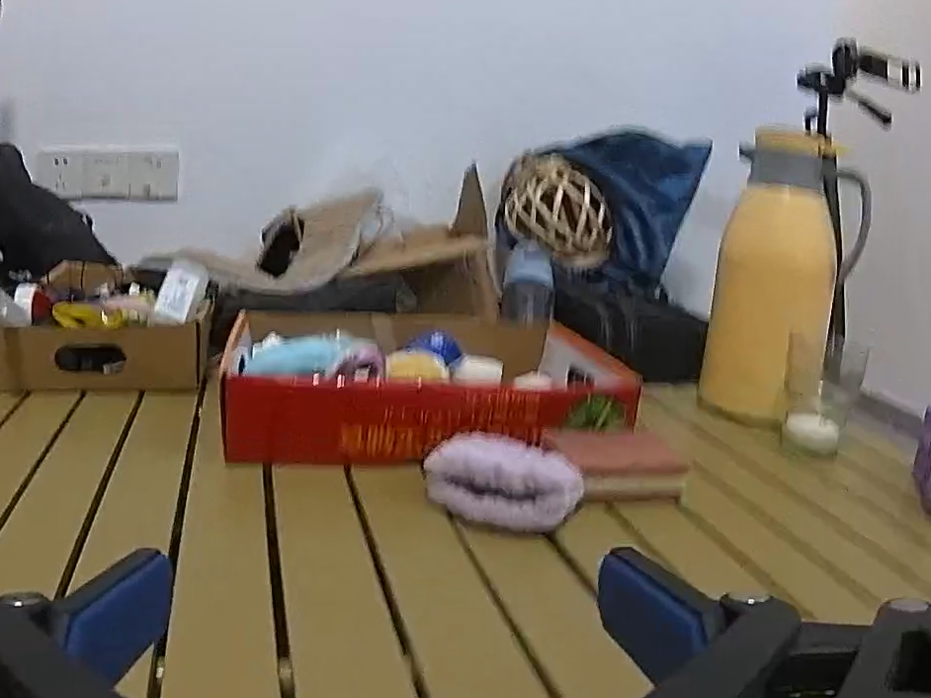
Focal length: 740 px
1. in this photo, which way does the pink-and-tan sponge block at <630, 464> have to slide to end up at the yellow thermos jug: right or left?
Right
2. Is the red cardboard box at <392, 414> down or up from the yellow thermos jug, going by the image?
Down
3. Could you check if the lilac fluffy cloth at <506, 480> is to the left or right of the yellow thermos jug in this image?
Left
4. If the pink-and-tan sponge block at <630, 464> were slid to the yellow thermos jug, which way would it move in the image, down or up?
Up
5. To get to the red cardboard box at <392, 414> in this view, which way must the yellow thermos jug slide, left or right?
Left
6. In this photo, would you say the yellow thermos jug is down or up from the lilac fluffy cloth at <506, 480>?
Up
